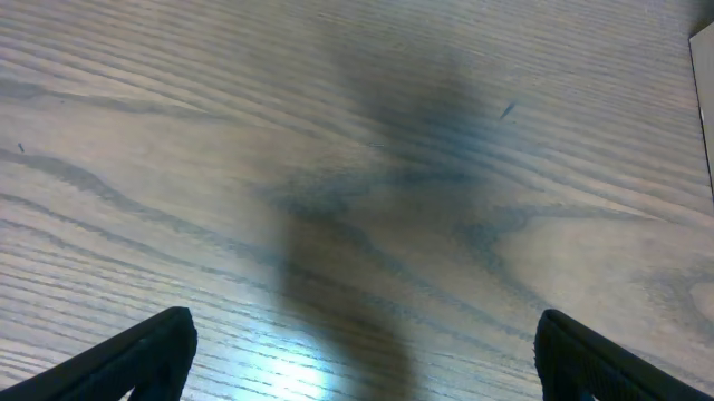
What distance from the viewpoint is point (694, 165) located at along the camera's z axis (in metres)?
0.210

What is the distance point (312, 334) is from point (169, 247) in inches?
3.66

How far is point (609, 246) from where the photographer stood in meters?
0.201

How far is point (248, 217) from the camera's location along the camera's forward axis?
0.667ft

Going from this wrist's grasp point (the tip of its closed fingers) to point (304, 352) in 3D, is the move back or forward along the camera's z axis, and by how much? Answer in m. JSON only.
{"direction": "forward", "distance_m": 0.095}

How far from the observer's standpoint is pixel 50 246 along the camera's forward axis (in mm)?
199

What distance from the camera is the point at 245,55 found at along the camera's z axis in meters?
0.222

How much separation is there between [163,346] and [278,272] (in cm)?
11.6

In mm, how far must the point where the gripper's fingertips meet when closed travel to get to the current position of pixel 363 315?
103

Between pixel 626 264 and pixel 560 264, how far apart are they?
0.037 m

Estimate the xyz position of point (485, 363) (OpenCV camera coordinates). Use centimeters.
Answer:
(6.6, 8.6, 19.0)

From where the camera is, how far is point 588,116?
0.216m

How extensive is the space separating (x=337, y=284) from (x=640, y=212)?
177 mm

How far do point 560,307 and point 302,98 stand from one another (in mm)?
188

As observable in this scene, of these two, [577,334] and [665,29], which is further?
[665,29]

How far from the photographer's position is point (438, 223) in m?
0.203

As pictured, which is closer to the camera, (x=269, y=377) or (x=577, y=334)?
(x=577, y=334)

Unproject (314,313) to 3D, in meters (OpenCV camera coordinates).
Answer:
(-0.025, 0.060, 0.194)

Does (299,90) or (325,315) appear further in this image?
(299,90)

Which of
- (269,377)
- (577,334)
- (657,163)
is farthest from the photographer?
(657,163)

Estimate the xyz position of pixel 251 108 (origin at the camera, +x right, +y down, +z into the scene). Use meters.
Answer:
(-0.065, -0.055, 0.215)

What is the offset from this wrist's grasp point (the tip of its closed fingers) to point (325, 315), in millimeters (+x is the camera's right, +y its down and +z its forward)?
(-18, 28, 99)

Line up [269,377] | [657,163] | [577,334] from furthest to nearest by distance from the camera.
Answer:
[657,163] → [269,377] → [577,334]

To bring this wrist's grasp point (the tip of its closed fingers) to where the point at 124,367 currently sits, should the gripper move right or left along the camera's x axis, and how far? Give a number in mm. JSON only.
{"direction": "left", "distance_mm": 44}

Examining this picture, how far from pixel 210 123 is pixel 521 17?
0.669 ft

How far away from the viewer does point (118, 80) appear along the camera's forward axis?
21.8 cm

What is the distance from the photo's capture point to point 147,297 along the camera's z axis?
195 mm
